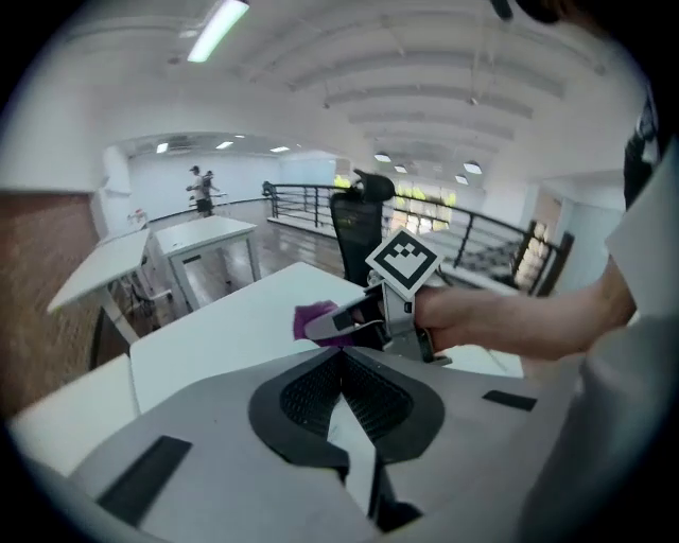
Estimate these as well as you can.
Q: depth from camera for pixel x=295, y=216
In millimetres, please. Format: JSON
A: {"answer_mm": 3756}
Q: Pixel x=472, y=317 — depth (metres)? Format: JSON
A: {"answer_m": 0.135}
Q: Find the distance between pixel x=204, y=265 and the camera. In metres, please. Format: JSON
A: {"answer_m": 1.913}
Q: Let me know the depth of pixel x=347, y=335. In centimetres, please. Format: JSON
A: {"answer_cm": 20.7}
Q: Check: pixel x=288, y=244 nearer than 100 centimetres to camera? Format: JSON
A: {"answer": false}
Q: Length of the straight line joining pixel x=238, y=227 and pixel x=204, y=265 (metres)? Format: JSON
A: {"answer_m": 1.602}
